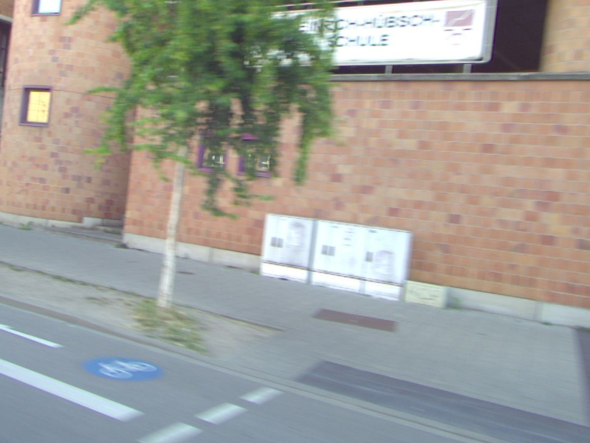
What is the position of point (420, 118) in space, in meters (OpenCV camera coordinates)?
(2.58, -2.07, 11.85)

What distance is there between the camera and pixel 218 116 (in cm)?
699

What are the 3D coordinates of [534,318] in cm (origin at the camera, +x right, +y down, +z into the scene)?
(445, 175, 1096)

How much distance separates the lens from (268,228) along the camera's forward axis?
12.6m

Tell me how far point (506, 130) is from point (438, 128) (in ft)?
4.09

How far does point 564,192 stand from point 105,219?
1232 centimetres

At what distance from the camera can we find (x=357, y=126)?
1236 centimetres

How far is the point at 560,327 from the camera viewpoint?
10.7 m

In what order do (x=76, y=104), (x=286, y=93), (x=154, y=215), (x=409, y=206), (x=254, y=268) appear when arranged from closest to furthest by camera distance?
(x=286, y=93)
(x=409, y=206)
(x=254, y=268)
(x=154, y=215)
(x=76, y=104)

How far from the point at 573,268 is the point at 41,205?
1398 cm

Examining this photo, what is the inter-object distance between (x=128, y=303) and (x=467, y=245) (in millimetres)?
6835

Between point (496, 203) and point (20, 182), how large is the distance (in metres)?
13.4

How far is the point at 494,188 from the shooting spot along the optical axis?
11.3 m

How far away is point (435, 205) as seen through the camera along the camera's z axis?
11696mm

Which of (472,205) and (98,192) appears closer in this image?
(472,205)

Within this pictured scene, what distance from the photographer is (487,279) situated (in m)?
11.3

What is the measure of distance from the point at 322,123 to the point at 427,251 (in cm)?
646

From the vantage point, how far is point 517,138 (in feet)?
36.7

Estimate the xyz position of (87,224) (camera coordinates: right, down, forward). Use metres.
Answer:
(-6.43, 0.08, 16.38)

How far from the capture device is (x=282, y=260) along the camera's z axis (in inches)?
489

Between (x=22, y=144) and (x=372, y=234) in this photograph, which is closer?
(x=372, y=234)

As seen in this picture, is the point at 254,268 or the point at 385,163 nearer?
the point at 385,163

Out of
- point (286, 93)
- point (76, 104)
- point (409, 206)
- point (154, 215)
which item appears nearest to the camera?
point (286, 93)
